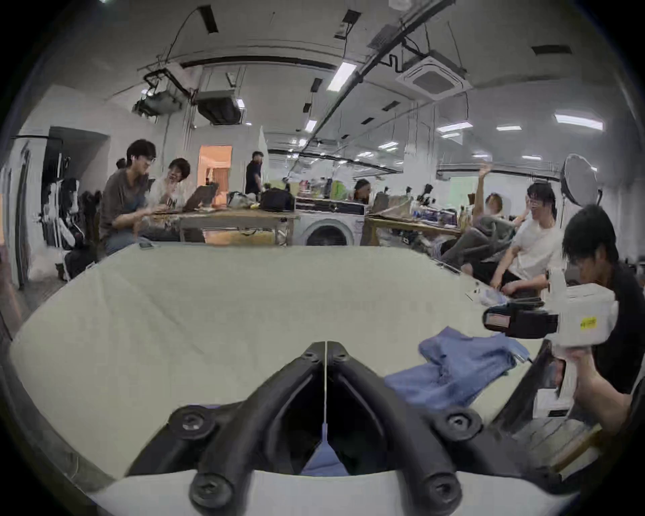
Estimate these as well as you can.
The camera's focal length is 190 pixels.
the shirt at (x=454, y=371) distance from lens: 28.9 cm.
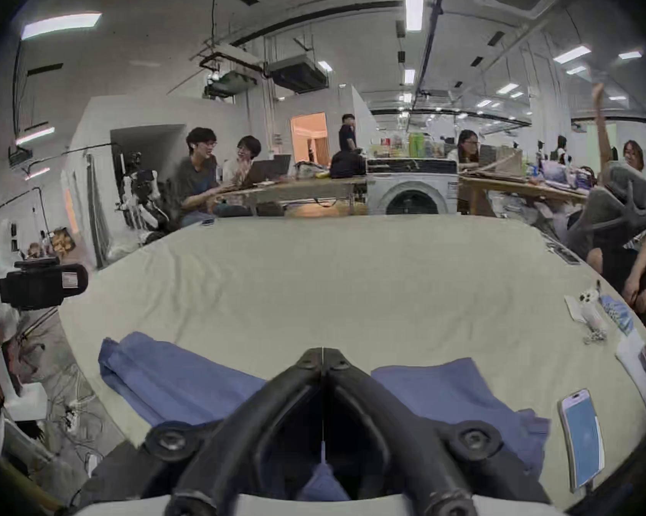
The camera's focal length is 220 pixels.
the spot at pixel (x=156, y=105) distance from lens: 290.5 cm.
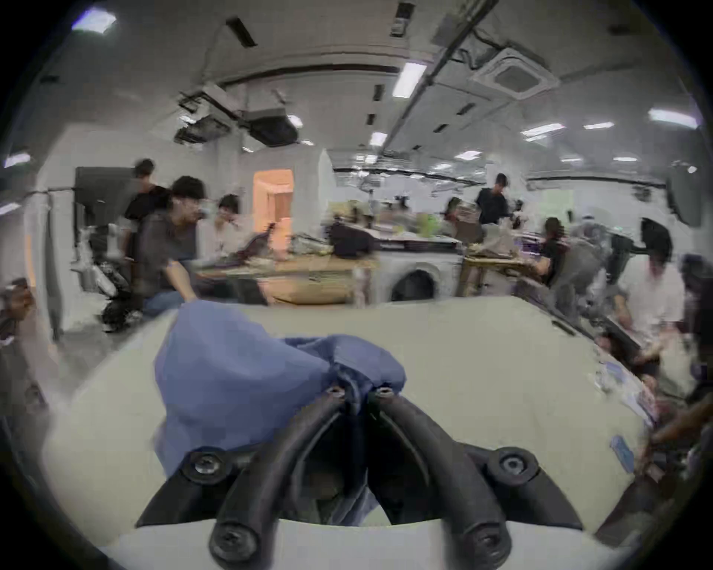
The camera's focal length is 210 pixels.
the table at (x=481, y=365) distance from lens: 55.9 cm.
